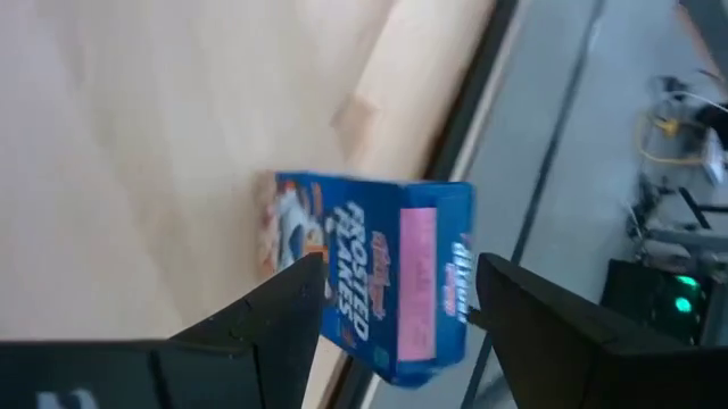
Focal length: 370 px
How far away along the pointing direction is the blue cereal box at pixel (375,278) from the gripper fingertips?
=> 0.009 m
